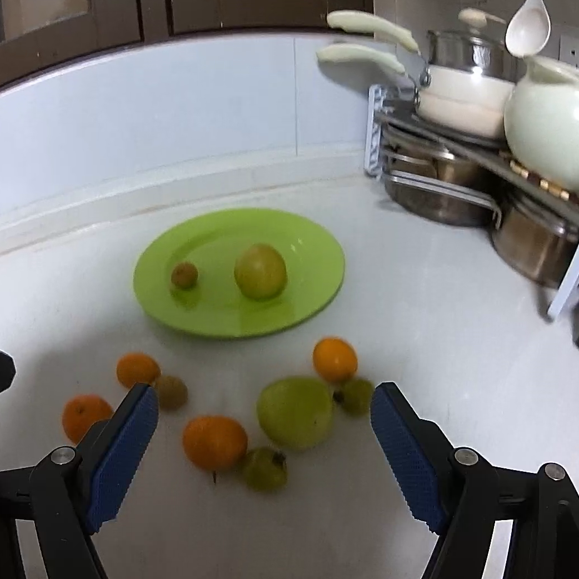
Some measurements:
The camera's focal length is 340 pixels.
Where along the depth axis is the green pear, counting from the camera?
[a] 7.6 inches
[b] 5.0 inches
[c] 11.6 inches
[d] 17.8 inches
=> [a]
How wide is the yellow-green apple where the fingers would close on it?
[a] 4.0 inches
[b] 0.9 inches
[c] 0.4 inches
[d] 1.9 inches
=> [d]
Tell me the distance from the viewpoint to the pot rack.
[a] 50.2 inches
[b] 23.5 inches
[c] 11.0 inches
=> [c]
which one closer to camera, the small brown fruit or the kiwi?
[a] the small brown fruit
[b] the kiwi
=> [b]
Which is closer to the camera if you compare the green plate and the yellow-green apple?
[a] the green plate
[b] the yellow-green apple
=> [b]
